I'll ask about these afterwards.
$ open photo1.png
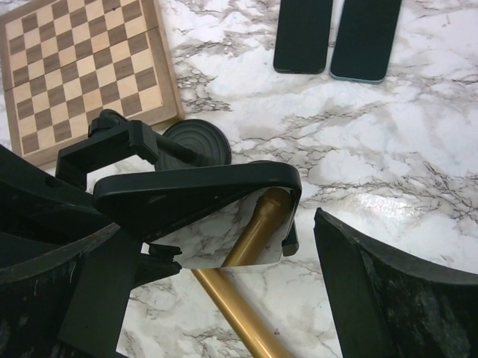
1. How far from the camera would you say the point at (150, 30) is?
About 43.1 cm
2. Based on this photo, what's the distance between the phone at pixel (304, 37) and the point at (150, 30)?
About 22.6 cm
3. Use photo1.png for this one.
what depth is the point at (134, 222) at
About 12.2 cm
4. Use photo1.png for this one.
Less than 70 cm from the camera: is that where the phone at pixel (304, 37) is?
Yes
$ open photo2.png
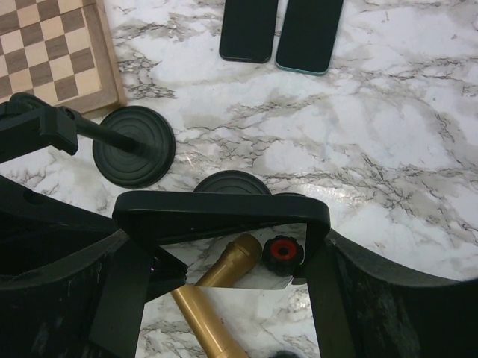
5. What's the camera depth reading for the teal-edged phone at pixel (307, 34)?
About 37.9 cm
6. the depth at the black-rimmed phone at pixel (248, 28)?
About 38.9 cm
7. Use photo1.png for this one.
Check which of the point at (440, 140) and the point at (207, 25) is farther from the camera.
The point at (207, 25)
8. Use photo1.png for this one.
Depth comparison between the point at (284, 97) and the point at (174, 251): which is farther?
The point at (284, 97)
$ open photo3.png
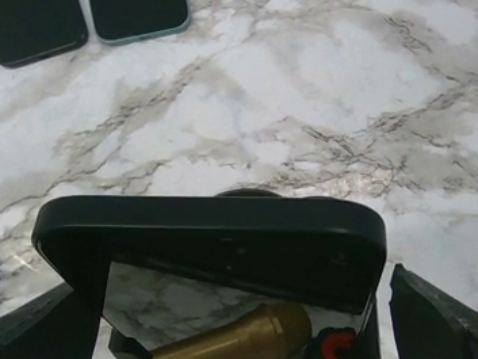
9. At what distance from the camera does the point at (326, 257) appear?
About 10.8 cm
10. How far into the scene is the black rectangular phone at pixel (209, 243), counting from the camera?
About 10.9 cm
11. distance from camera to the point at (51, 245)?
About 11.6 cm
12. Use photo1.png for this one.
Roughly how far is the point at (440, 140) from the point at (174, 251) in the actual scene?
About 34.9 cm
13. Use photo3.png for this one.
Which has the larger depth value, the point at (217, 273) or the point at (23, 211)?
The point at (23, 211)
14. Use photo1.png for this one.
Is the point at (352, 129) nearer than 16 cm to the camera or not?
No
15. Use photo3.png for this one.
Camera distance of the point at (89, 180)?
About 39.2 cm
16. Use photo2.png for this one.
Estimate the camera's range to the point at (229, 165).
About 38.6 cm
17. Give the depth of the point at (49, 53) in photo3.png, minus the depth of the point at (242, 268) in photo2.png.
24.8 cm
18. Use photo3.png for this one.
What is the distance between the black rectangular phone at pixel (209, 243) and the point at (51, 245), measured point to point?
About 3.5 cm
